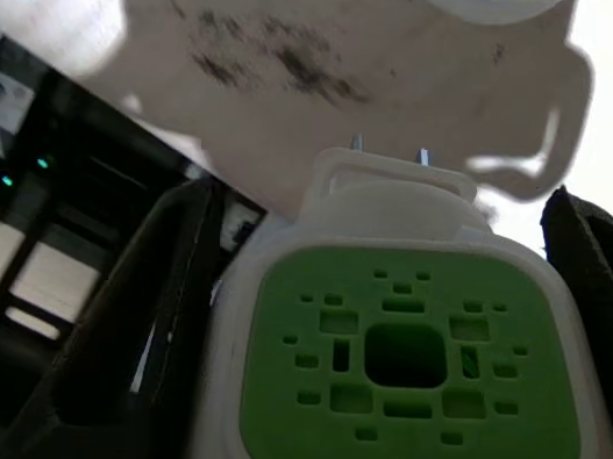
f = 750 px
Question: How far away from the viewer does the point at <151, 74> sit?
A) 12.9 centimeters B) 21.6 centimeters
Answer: B) 21.6 centimeters

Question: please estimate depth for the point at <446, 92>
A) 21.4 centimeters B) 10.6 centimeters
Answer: A) 21.4 centimeters

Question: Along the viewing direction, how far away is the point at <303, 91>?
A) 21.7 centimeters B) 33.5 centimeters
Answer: A) 21.7 centimeters

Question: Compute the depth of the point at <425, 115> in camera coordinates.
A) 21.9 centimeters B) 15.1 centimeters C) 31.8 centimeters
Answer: A) 21.9 centimeters

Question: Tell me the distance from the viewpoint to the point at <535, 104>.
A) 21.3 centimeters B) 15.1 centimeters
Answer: A) 21.3 centimeters

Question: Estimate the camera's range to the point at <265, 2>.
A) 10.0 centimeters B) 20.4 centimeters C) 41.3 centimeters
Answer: B) 20.4 centimeters

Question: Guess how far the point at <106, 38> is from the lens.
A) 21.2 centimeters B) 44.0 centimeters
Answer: A) 21.2 centimeters

